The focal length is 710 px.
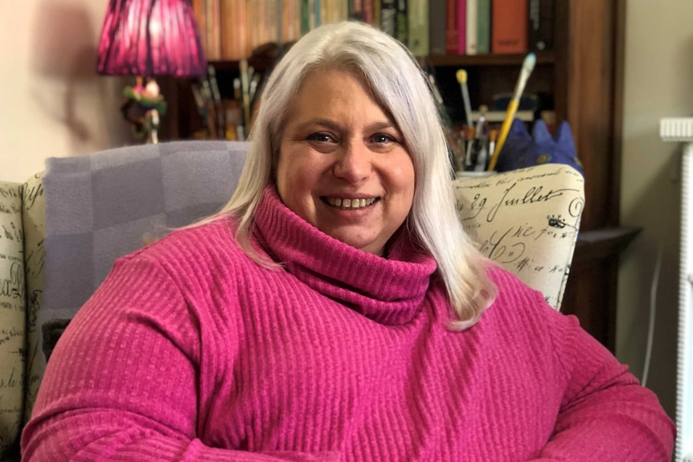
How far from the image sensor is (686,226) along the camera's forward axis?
4.53 ft

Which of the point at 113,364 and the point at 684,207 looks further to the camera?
the point at 684,207

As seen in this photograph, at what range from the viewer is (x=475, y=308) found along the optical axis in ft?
3.38

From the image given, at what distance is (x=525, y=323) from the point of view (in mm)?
1060

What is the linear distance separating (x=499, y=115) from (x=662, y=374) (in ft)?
2.63

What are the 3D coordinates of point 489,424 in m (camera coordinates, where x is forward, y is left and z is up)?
(0.95, -0.19, -0.26)

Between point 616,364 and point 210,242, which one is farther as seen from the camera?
point 616,364

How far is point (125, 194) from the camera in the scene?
3.96 ft

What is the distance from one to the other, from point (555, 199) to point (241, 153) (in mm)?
549

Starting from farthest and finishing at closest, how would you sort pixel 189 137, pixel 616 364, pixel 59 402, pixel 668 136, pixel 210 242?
pixel 189 137 → pixel 668 136 → pixel 616 364 → pixel 210 242 → pixel 59 402

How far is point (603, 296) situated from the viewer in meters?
1.87

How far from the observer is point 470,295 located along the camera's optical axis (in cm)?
105

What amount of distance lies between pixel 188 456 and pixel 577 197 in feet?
2.39

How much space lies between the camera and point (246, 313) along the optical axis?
34.6 inches

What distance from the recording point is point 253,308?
881 mm

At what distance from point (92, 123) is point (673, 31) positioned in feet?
5.06

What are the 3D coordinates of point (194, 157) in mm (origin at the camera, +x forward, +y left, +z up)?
(1243, 265, 127)

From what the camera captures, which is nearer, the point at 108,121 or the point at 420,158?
the point at 420,158

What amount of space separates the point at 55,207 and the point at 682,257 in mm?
1158

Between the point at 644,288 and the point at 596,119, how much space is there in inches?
18.4

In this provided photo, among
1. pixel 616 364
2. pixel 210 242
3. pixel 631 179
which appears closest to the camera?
pixel 210 242

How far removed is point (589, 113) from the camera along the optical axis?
178 cm

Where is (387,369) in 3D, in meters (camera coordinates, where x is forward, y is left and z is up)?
(0.93, -0.05, -0.18)
